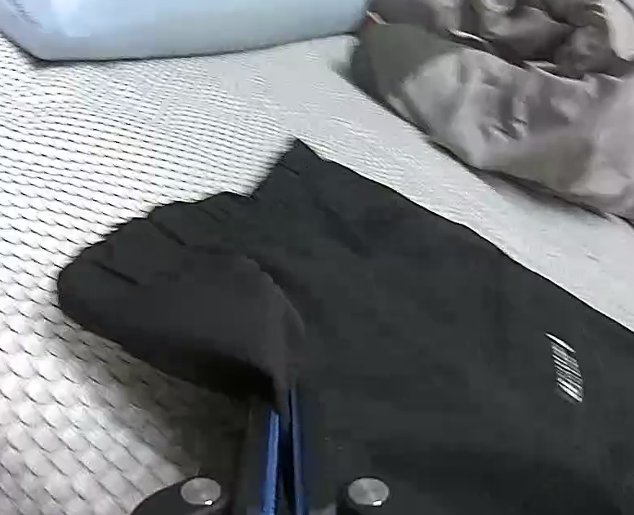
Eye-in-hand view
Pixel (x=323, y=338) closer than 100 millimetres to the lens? Nope
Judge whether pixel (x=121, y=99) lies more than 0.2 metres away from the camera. Yep
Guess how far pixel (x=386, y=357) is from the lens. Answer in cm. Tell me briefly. The z-distance from the camera to pixel (x=386, y=357) is 23.9 centimetres.
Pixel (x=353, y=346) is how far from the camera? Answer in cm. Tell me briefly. The distance from the camera to pixel (x=353, y=346) is 23.4 centimetres.
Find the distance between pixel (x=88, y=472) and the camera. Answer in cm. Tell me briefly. The distance between the lens and pixel (x=88, y=472) is 14.7 centimetres.
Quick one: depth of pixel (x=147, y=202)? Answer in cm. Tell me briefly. Pixel (x=147, y=202) sits 27.4 centimetres from the camera.
